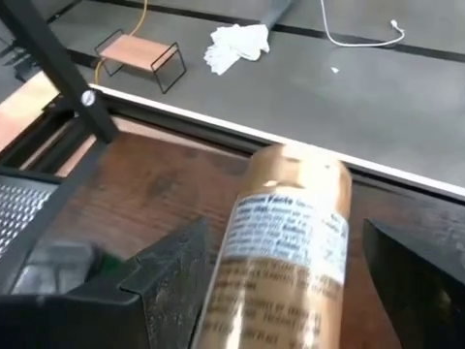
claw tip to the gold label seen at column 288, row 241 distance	2.1 centimeters
